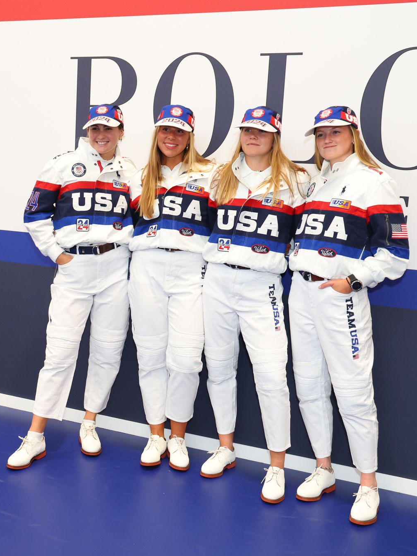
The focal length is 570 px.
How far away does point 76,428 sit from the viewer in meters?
3.57

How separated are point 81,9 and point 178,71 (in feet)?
2.43

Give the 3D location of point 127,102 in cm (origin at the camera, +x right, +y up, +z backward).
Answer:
(-47, 103, -334)

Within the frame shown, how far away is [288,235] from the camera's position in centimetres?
281

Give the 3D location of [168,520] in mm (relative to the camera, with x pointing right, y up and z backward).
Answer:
(-183, -1104, -2589)

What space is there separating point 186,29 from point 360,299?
178 cm

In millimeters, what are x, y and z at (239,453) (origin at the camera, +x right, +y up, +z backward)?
(178, -1016, -3297)

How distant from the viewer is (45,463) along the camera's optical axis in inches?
120

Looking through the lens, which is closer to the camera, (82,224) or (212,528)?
(212,528)

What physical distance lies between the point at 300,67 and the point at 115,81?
3.60 feet

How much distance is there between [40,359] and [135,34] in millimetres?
2098

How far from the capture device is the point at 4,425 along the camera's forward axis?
3518mm

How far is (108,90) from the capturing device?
337 cm

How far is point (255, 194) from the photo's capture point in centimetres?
273

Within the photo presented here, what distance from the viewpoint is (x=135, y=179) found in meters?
3.08

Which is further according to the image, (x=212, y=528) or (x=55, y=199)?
(x=55, y=199)

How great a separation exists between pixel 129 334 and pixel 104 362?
333 millimetres

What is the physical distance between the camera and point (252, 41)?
303 centimetres

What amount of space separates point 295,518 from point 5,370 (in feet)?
7.23

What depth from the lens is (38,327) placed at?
373cm

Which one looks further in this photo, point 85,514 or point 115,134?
point 115,134
